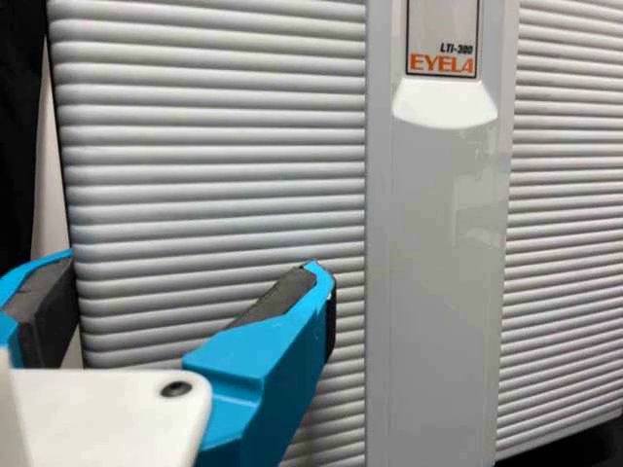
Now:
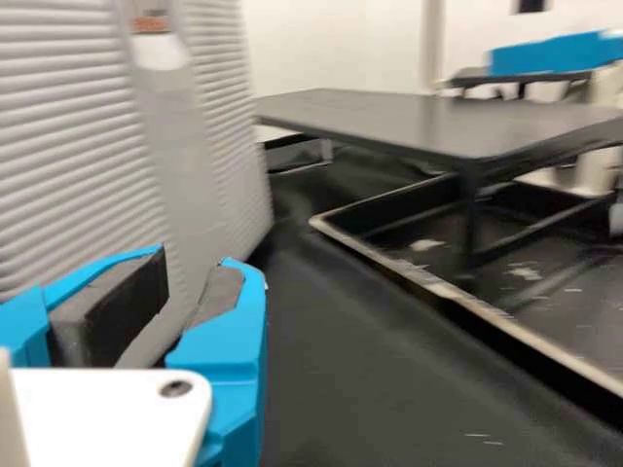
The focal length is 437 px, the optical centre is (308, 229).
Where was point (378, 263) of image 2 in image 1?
out of view
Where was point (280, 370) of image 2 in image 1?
out of view
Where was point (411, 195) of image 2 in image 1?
out of view
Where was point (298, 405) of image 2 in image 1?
out of view
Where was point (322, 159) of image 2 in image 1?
hidden
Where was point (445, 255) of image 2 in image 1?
out of view
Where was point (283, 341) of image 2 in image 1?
out of view
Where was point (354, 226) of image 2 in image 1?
out of view
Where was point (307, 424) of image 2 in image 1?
out of view
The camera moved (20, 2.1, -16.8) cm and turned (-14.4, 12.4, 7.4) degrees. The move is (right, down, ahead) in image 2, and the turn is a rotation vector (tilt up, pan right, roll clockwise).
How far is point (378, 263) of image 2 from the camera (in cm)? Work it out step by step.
Match in image 1: out of view, so can't triangulate
Depth ≈ 42.3 cm
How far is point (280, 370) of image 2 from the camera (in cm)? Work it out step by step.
Match in image 1: out of view, so can't triangulate
Depth ≈ 33.7 cm
